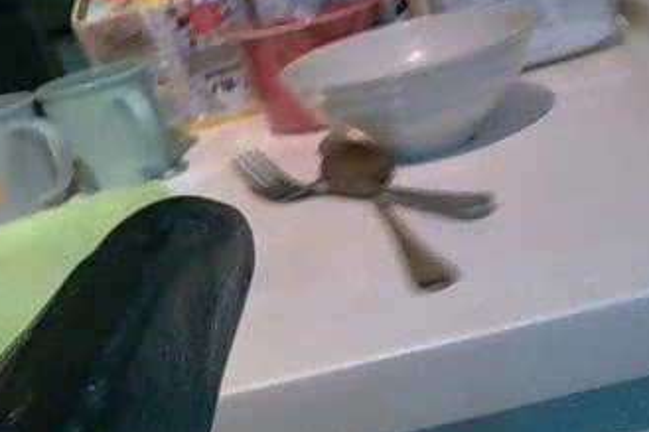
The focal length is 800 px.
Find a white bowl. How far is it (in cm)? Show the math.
Pixel: (417, 83)
Opposite edges: (320, 112), (523, 61)
Size in the image = √((523 − 320)² + (112 − 61)²) = 209 px
Real size ≈ 12.1 cm
Depth = focal length × real size ÷ size in the image = 800 × 12.1 ÷ 209 = 46.3 cm
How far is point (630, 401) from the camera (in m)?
0.322
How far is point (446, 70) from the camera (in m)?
0.429
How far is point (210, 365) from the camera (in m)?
0.088
